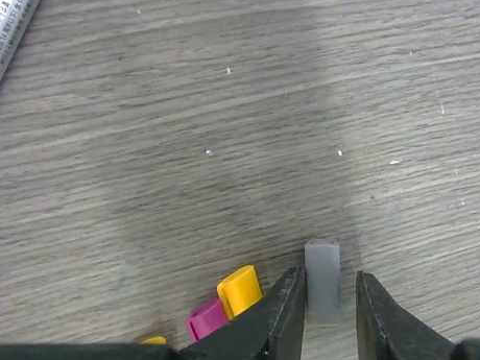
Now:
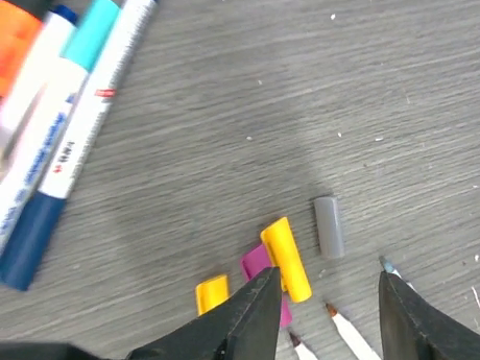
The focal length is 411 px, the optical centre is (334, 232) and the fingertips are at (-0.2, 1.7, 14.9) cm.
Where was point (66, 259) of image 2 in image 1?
out of view
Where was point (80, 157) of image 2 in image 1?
out of view
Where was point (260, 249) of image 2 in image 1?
[216, 305]
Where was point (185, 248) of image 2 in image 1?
[112, 299]
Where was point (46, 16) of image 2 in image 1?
out of view
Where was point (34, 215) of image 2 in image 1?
out of view
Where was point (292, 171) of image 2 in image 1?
[268, 201]
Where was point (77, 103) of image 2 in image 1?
out of view
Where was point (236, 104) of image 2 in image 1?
[191, 103]
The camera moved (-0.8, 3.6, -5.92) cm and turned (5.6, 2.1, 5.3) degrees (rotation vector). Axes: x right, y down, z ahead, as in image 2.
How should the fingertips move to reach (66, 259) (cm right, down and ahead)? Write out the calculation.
Same point in image 1: out of view, so can't triangulate
Depth ≈ 17.9 cm
Right of the camera = (x − centre x) × depth / focal length = (66 − 334) × 17.9 / 411 = -11.7 cm
Down from the camera = (y − centre y) × depth / focal length = (259 − 232) × 17.9 / 411 = 1.2 cm
Offset = (right, down, depth) − fingertips = (-11.7, 1.2, 17.9) − (-0.2, 1.7, 14.9) = (-11.5, -0.5, 3.0) cm
Between the fingers? no
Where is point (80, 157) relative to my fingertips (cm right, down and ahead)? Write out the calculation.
Same point in image 1: out of view, so can't triangulate
Depth ≈ 16.9 cm
Right of the camera ≈ -10.6 cm
Down from the camera ≈ -3.1 cm
Offset = (right, down, depth) − fingertips = (-10.6, -3.1, 16.9) − (-0.2, 1.7, 14.9) = (-10.4, -4.8, 2.0) cm
Between the fingers? no
